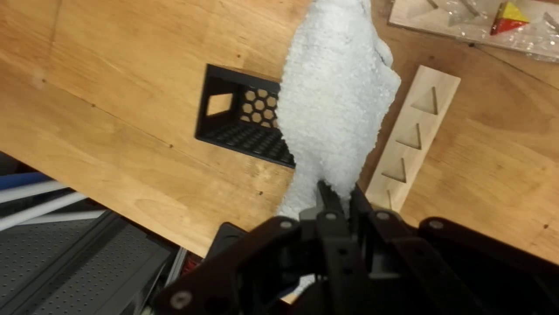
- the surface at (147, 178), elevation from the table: 0.0 centimeters
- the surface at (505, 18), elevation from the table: 2.8 centimeters
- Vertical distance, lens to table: 44.7 centimeters
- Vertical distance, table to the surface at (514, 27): 2.9 centimeters
